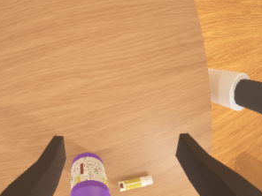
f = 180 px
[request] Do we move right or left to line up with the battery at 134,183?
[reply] Right
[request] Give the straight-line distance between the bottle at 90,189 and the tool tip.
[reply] 15.4 centimeters
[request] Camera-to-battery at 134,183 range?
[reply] 31.7 centimeters
